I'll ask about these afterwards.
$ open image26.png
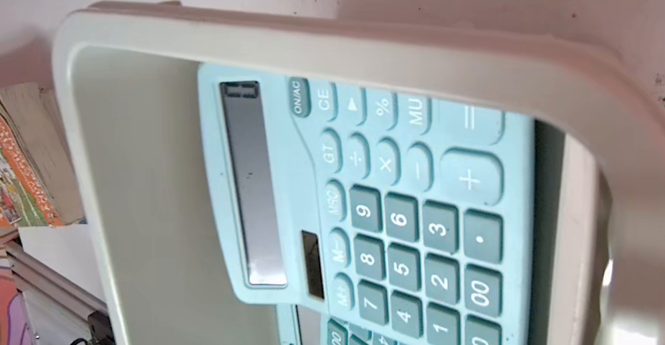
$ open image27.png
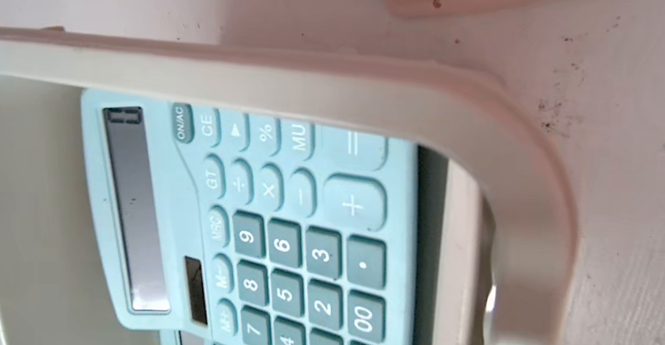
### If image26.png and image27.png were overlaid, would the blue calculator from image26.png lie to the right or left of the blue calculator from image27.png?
right

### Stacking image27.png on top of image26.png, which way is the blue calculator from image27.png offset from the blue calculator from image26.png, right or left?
left

